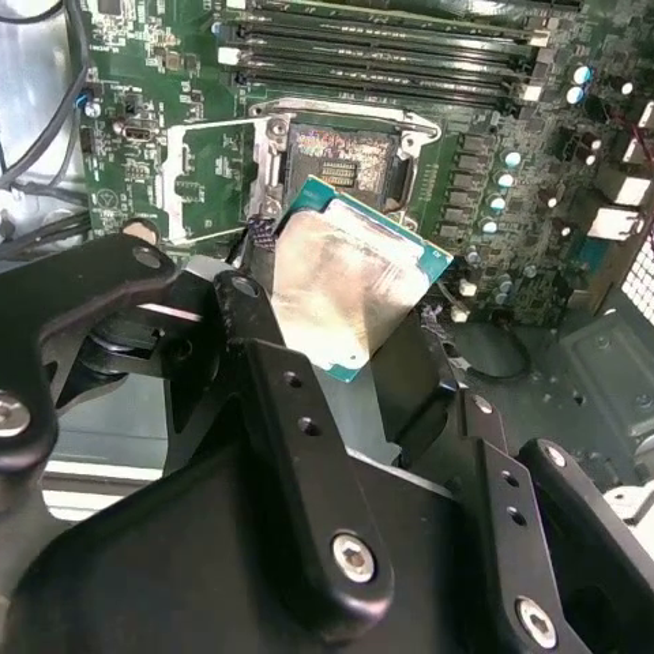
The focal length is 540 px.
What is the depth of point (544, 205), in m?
0.311
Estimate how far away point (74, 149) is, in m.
0.313
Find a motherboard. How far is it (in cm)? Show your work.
Location: (472, 116)
Edges: (86, 162), (643, 162)
Apparent size = 643 - 86 = 557 px
Physical size ≈ 30.1 cm
Depth = focal length * physical size / apparent size = 540 * 30.1 / 557 = 29.2 cm
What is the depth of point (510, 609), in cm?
6.6
